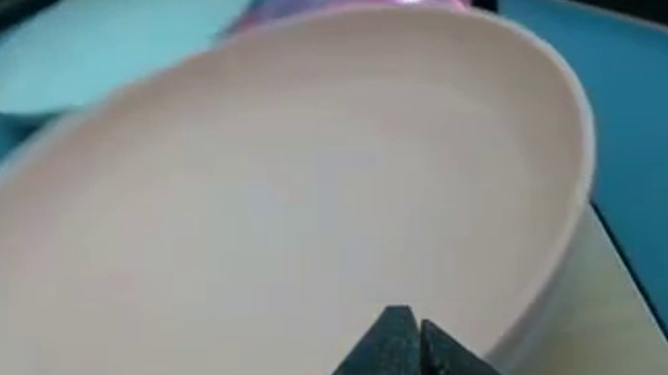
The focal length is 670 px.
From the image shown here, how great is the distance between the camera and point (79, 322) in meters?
0.208

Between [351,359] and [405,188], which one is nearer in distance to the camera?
[351,359]

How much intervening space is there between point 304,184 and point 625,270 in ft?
0.361

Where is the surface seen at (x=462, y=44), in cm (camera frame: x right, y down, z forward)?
(4.3, -4.8, 22.7)

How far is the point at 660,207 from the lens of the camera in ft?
0.819

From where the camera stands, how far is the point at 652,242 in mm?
238

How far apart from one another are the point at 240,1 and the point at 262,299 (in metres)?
0.293

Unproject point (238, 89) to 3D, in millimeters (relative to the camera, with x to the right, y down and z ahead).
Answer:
(-39, -39, 272)

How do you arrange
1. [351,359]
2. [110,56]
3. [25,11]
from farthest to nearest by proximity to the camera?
[25,11], [110,56], [351,359]

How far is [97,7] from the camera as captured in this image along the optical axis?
52.0 cm

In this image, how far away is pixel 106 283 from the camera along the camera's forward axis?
0.727ft

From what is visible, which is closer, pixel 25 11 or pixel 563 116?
pixel 563 116

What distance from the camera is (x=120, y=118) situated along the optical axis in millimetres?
265

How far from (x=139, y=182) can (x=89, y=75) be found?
0.231 m

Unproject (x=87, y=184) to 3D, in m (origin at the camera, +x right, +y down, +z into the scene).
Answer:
(-0.094, -0.001, 0.254)

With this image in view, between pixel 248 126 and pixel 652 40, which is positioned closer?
pixel 248 126

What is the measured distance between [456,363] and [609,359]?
96 mm

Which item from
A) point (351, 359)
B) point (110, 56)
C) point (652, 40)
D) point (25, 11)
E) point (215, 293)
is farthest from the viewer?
point (25, 11)

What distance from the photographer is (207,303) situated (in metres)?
0.210

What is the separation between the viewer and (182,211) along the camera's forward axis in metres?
0.243

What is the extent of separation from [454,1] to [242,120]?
178 millimetres

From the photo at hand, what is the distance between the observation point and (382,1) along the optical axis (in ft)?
1.354

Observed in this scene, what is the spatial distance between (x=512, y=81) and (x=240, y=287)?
107mm
